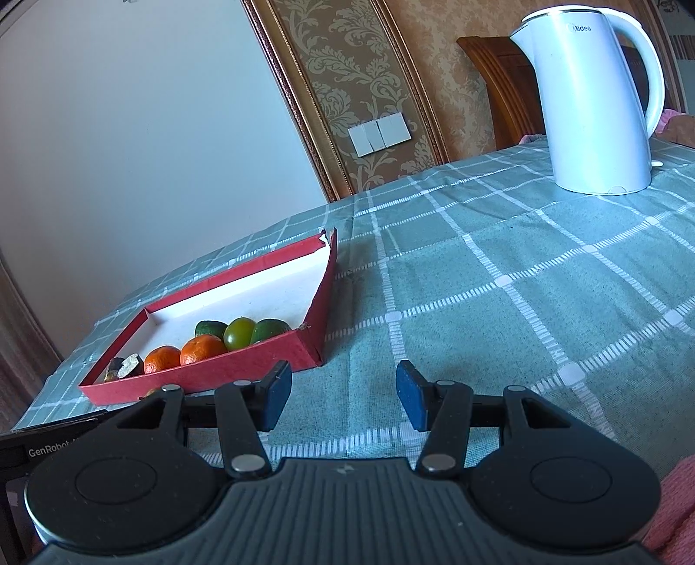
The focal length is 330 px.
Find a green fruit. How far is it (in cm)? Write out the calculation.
Position in the image: (269, 328)
Opposite edges: (252, 333), (285, 322)
Apparent size = sqrt((285 - 252)**2 + (333 - 322)**2) = 35 px
True size ~ 2.7 cm
Depth = focal length * true size / apparent size = 330 * 2.7 / 35 = 25.5 cm
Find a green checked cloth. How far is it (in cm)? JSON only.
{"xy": [488, 275], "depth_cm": 24.4}
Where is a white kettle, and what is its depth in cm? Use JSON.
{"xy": [599, 132], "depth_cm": 24.7}
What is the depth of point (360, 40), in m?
0.746
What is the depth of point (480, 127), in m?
0.968
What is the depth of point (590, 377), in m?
0.128
